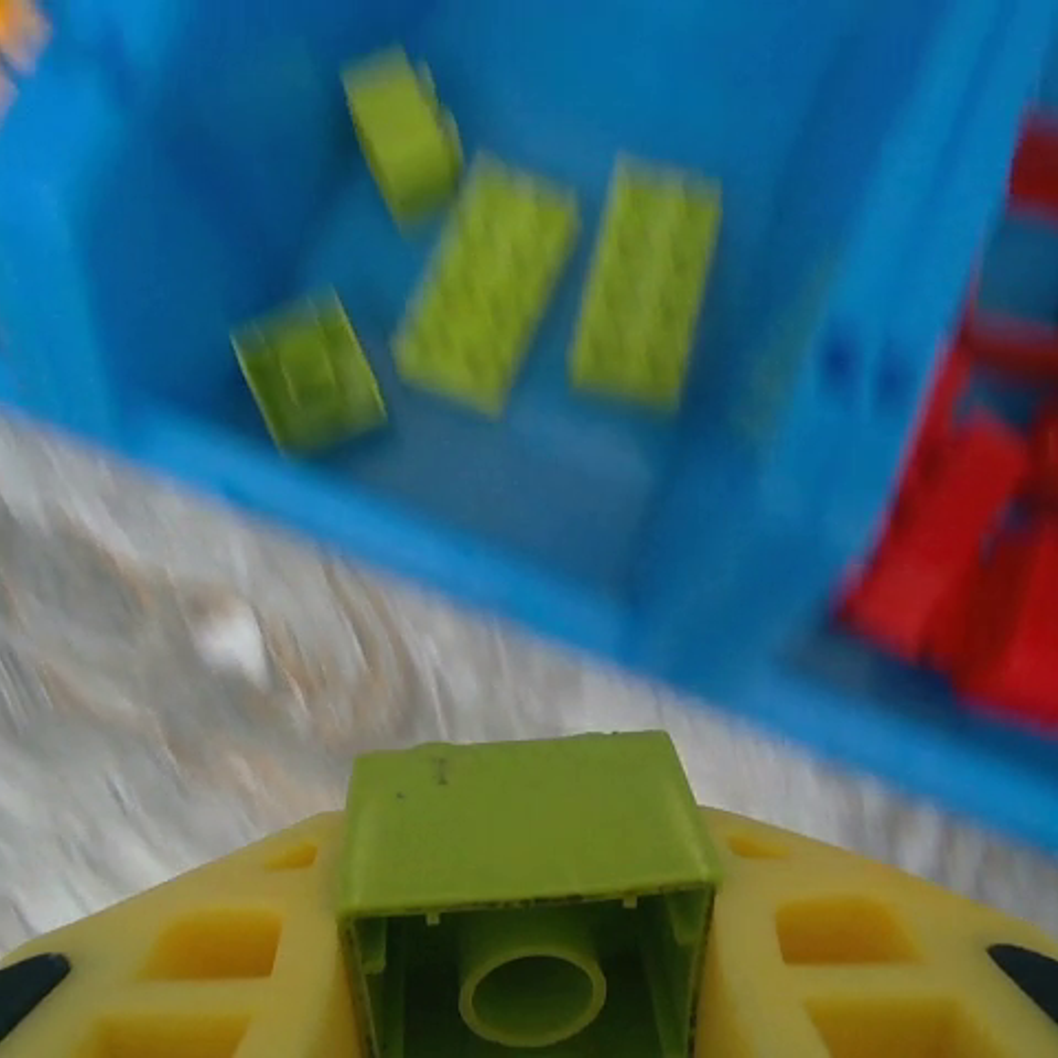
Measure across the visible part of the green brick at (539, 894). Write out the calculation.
Physical size ≈ 2.9 cm
Edge pixels: (340, 894), (713, 894)
Size in pixels = 713 − 340 = 373 px
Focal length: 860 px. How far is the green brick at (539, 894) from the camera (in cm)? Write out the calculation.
Depth = focal length × physical size / size in pixels = 860 × 2.9 / 373 = 6.7 cm
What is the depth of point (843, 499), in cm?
14.6
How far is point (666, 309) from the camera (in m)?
0.242
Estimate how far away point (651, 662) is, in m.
0.192
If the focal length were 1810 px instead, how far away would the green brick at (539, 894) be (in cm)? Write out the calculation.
Depth = focal length × physical size / size in pixels = 1810 × 2.9 / 373 = 14.1 cm
